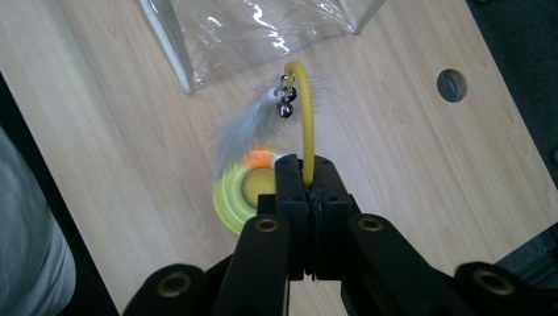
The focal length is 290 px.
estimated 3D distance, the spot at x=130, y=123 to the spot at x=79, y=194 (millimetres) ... 96
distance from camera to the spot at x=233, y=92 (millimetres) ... 356
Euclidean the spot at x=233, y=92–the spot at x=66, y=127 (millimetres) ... 192
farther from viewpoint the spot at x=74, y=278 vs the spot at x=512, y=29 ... spot at x=512, y=29
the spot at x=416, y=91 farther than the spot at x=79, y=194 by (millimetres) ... 82
